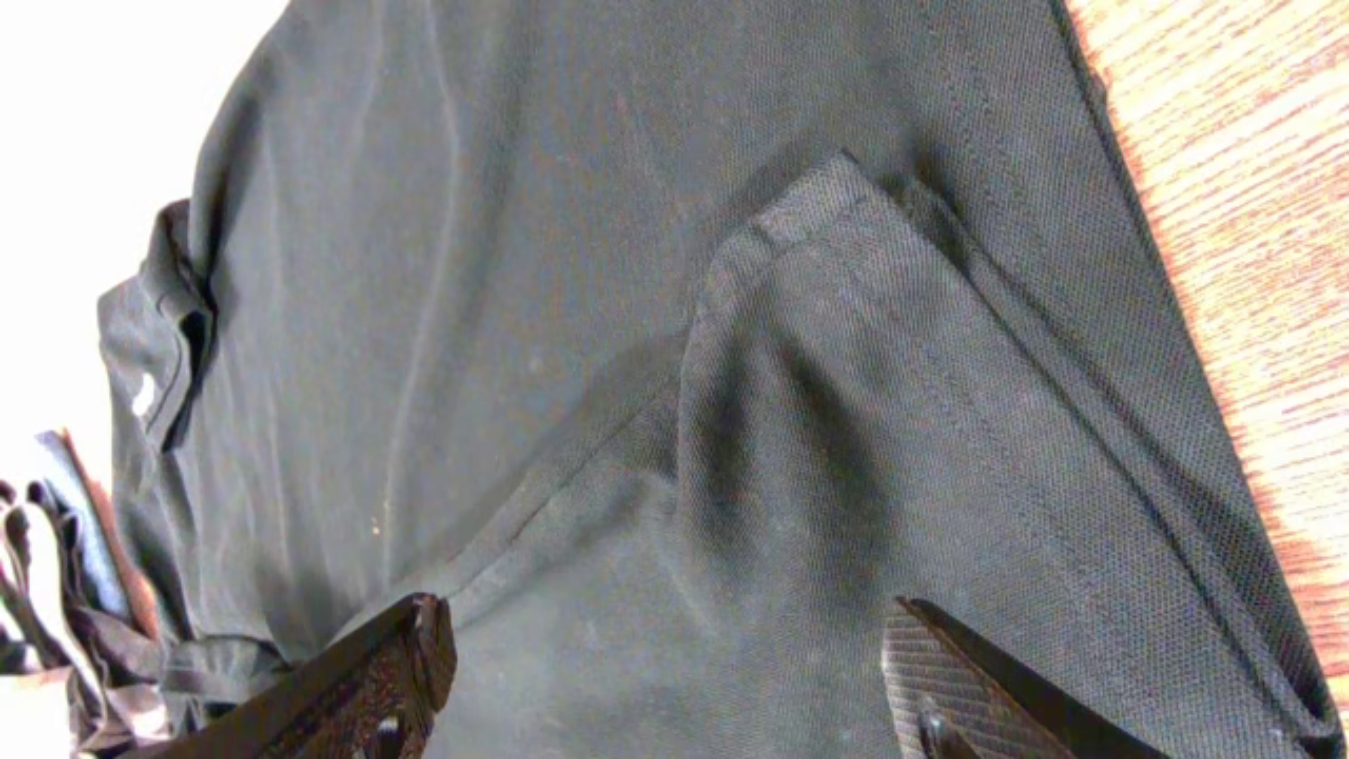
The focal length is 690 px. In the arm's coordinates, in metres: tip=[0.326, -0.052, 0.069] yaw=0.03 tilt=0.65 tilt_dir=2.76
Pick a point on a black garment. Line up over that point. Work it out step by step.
Black garment: pixel (616, 378)
Spot straight below the gripper: (865, 476)
Error right in the picture ~ -0.076 m
Error up in the picture ~ 0.015 m
Picture right, in the arm's axes = (cos(yaw), sin(yaw)) = (cos(0.03), sin(0.03)) = (1.000, 0.030)
Picture up, in the arm's axes = (-sin(yaw), cos(yaw)) = (-0.030, 1.000)
Move = error right * picture right + error up * picture up = -0.076 * (1.000, 0.030) + 0.015 * (-0.030, 1.000) = (-0.076, 0.013) m
Target = tip + move = (0.326, -0.052) + (-0.076, 0.013) = (0.250, -0.039) m
Distance to move = sqrt((-0.076)**2 + 0.013**2) = 0.077 m
Lined up before moving (within 0.02 m)? 0.077 >= 0.02, so no
